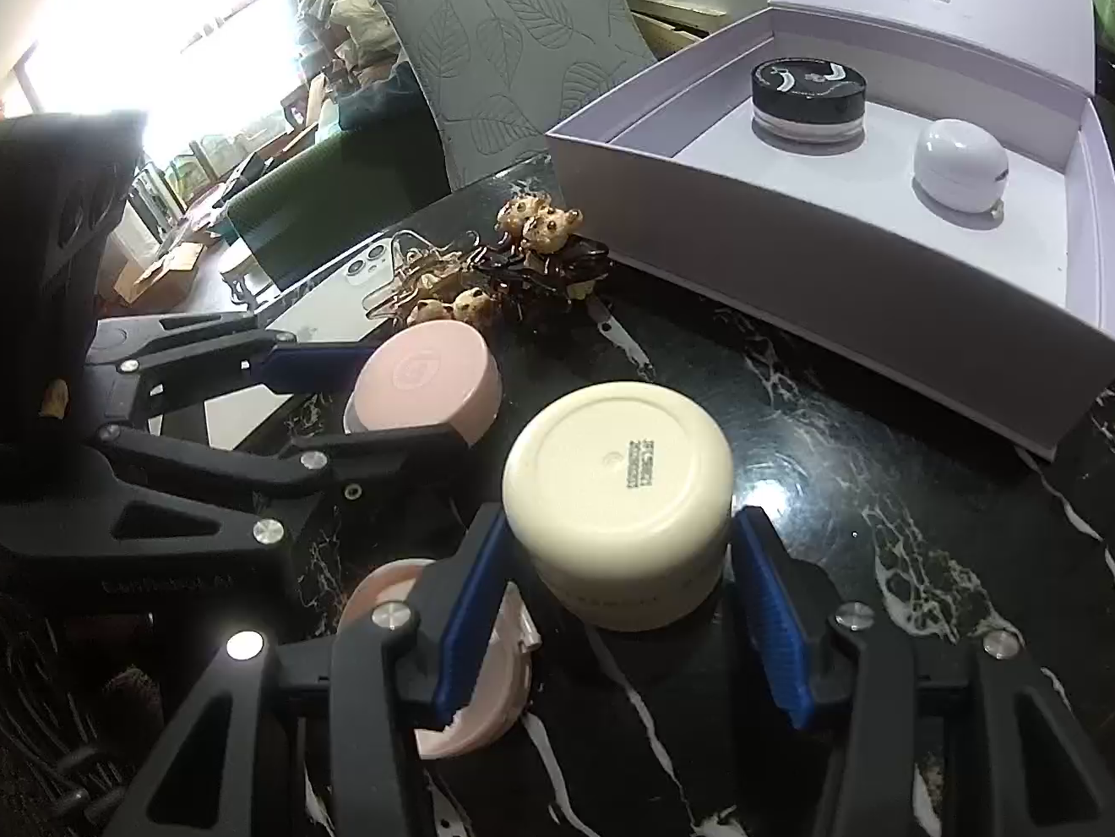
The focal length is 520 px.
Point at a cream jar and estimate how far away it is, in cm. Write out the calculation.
Location: (617, 513)
Edge pixels: (503, 506), (731, 506)
Apparent span = 731 - 503 = 228 px
True span ≈ 5.0 cm
Distance from the camera = focal length × true span / apparent span = 520 × 5.0 / 228 = 11.4 cm
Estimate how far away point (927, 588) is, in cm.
12.5
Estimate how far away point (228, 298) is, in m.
1.710
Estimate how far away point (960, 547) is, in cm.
12.9
